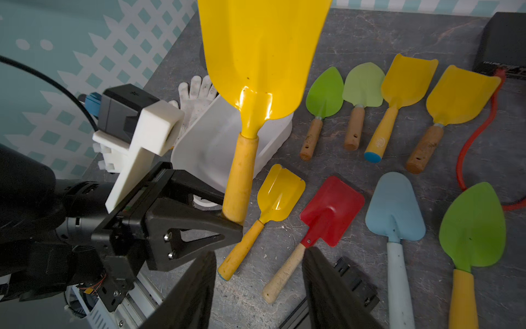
Approach-axis distance from fingertips to the blade @ column 262, row 57, please.
About 7.6 centimeters, forward only.
Approach-axis distance from fingertips to the storage box @ column 216, row 142, please.
About 33.5 centimeters, forward only.
Approach-axis distance from fingertips to the red shovel @ column 331, row 210, please.
About 17.6 centimeters, forward only.
how far left-right is the storage box @ column 216, row 142 relative to the hand
Should be 10.3 centimeters left.
Determine the left-right offset of the red shovel @ column 331, row 210 from the fingertips.
From here, 11.9 centimeters right.
Shift needed to aim at the blade @ column 262, row 57, excluding any forward motion?
The move is 0.1 centimeters right and 9.0 centimeters up.
